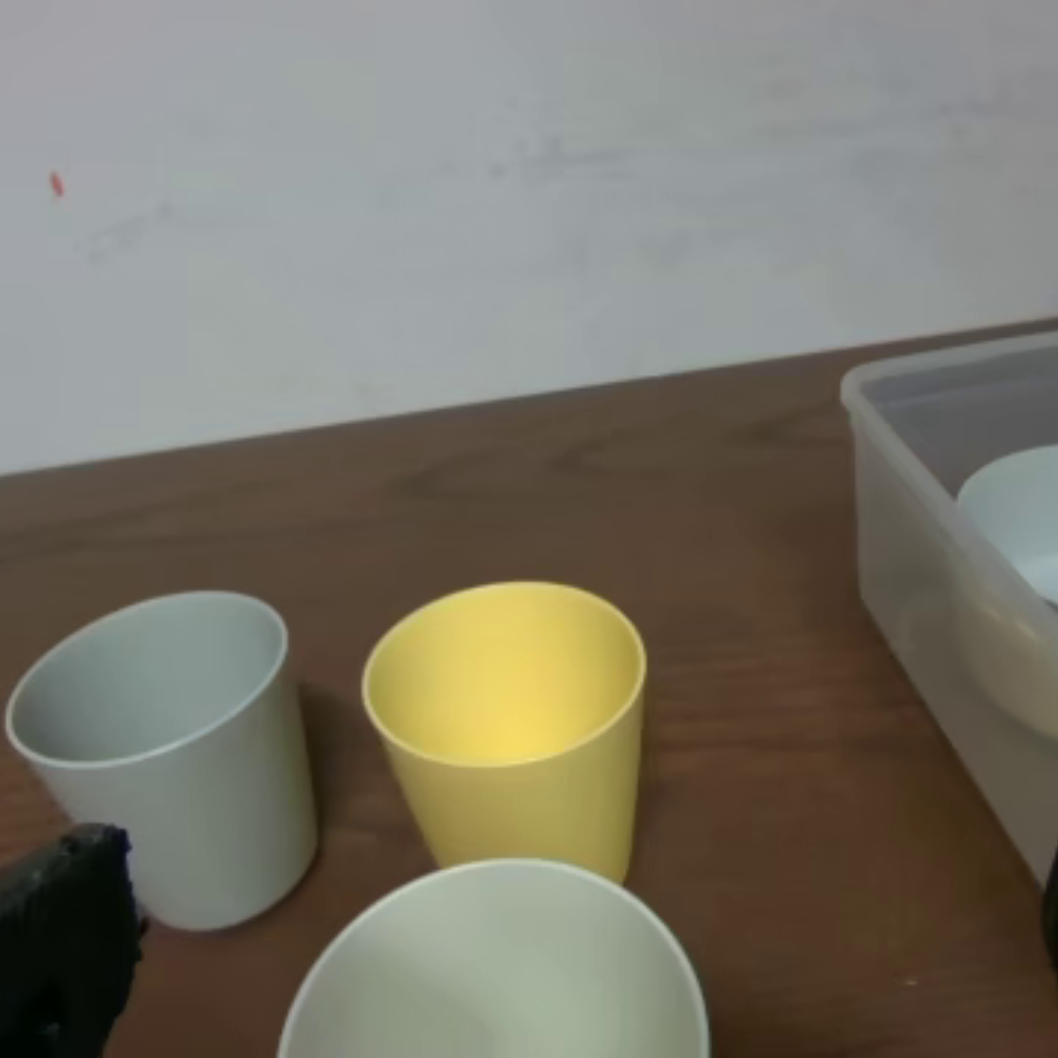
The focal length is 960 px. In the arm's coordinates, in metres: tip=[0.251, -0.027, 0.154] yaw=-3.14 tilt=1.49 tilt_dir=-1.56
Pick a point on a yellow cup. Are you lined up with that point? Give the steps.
Yellow cup: at (501, 680)
Going straight down, the gripper lands: below the picture
Error right in the picture ≈ -0.032 m
Error up in the picture ≈ 0.169 m
Picture right, in the arm's axes = (cos(yaw), sin(yaw)) = (cos(-3.14), sin(-3.14)) = (-1.000, -0.002)
Picture up, in the arm's axes = (-sin(yaw), cos(yaw)) = (0.002, -1.000)
Move = error right × picture right + error up × picture up = -0.032 × (-1.000, -0.002) + 0.169 × (0.002, -1.000) = (0.032, -0.169) m
Goal = tip + move = (0.251, -0.027) + (0.032, -0.169) = (0.283, -0.196) m
Distance to move = √(0.032² + (-0.169)²) = 0.172 m
Lined up (within 0.02 m)? 0.172 ≥ 0.02, so no
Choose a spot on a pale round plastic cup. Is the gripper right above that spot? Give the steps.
Pale round plastic cup: at (148, 721)
Going straight down, the gripper lands: below the picture
Error right in the picture ≈ -0.147 m
Error up in the picture ≈ 0.165 m
Picture right, in the arm's axes = (cos(yaw), sin(yaw)) = (cos(-3.14), sin(-3.14)) = (-1.000, -0.002)
Picture up, in the arm's axes = (-sin(yaw), cos(yaw)) = (0.002, -1.000)
Move = error right × picture right + error up × picture up = -0.147 × (-1.000, -0.002) + 0.165 × (0.002, -1.000) = (0.147, -0.165) m
Goal = tip + move = (0.251, -0.027) + (0.147, -0.165) = (0.398, -0.192) m
Distance to move = √(0.147² + (-0.165)²) = 0.221 m
Lined up (within 0.02 m)? 0.221 ≥ 0.02, so no
